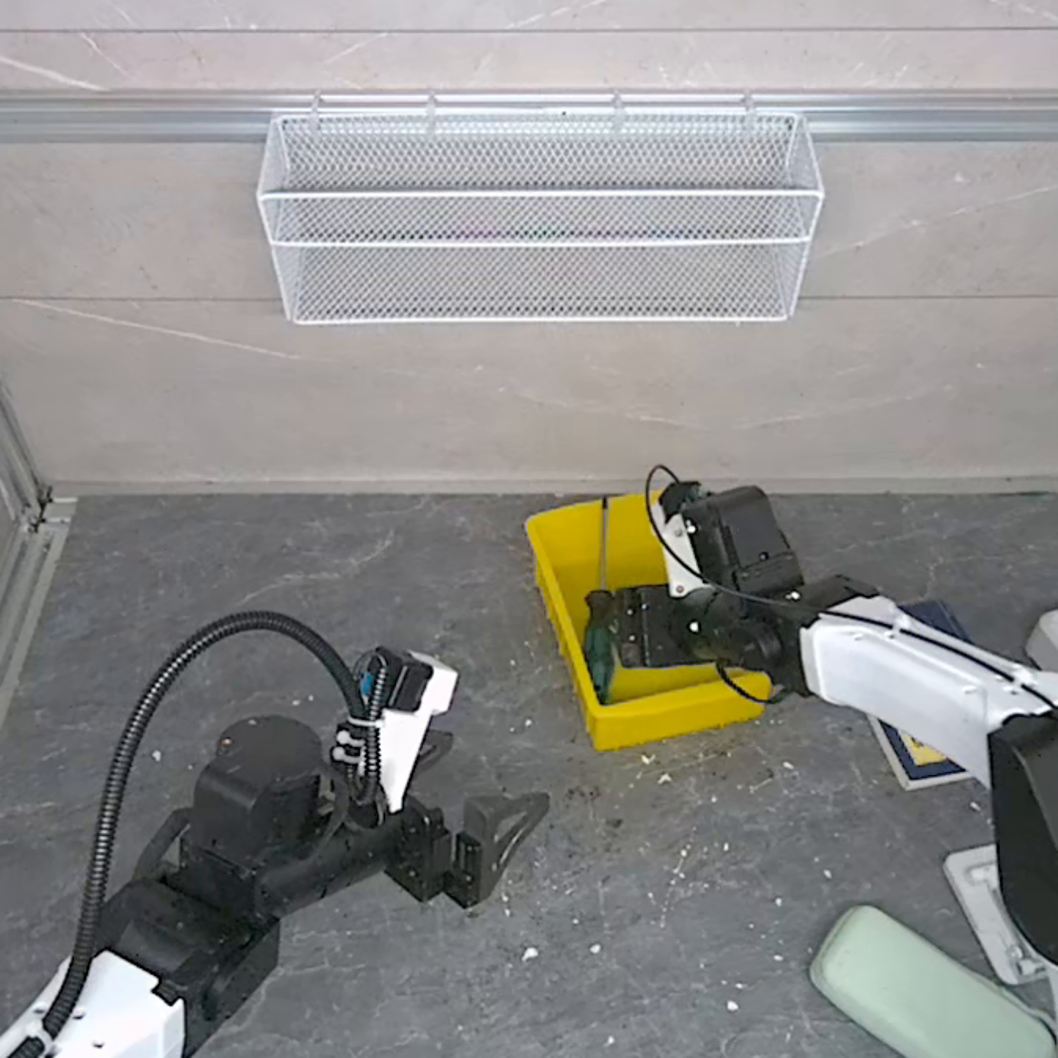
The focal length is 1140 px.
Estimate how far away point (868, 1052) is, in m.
0.860
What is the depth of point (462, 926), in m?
0.920
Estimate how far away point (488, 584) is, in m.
1.154
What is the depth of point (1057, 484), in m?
1.278
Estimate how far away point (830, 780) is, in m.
1.013
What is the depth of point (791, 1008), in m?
0.881
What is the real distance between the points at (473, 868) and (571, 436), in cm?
63.9
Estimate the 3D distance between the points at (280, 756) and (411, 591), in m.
0.547
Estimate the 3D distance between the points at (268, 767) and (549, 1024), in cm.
39.3
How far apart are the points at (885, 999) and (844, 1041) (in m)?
0.046
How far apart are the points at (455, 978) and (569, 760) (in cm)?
22.1
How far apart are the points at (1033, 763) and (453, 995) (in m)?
0.504
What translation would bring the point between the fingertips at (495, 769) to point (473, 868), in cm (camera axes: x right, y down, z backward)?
-1.1, 4.4, 9.4
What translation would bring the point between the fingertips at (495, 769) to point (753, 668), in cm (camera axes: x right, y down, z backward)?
17.2, -6.9, 1.3
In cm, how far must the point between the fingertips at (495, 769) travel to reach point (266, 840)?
20.1
